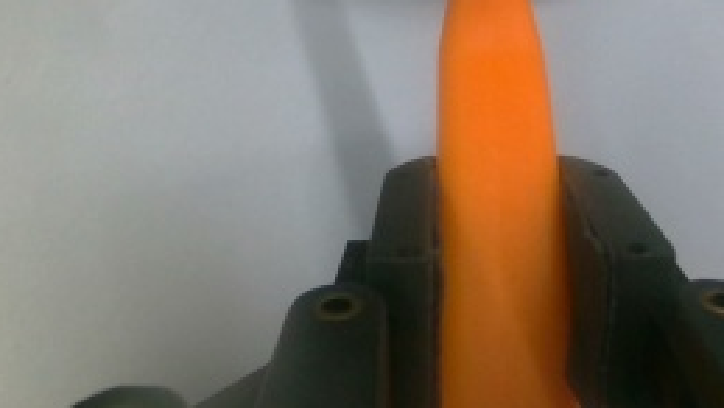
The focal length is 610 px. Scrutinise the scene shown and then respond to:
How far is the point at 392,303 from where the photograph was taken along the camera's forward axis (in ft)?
0.254

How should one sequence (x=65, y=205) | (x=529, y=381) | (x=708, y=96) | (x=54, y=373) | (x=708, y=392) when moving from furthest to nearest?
(x=708, y=96) → (x=65, y=205) → (x=54, y=373) → (x=529, y=381) → (x=708, y=392)

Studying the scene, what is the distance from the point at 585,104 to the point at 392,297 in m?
0.162

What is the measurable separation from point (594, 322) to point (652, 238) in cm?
1.3

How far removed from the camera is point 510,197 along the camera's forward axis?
88 millimetres

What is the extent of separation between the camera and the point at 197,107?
20.6 cm

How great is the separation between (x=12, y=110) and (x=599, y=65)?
201 mm

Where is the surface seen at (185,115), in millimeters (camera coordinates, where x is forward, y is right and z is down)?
(204, -56, -29)

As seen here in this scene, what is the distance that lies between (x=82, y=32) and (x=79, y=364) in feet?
0.381

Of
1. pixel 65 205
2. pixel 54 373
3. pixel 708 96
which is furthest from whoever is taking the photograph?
pixel 708 96

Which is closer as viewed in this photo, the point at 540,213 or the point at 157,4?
the point at 540,213

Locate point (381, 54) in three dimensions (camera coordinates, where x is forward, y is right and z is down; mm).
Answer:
(220, 8, -54)

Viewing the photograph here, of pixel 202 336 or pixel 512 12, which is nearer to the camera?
pixel 512 12

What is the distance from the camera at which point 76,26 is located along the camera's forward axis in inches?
8.70

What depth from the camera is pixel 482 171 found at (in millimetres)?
88

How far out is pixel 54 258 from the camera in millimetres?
181

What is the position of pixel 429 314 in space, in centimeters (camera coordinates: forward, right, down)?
(7.8, 0.9, 1.4)

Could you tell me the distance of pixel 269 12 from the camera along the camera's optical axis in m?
0.228

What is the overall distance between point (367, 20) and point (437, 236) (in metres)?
0.159

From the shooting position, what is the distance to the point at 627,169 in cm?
19.9

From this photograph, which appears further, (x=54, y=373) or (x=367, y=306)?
(x=54, y=373)

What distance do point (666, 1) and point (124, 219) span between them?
22.3 cm

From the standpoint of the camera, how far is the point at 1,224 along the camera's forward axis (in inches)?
7.29
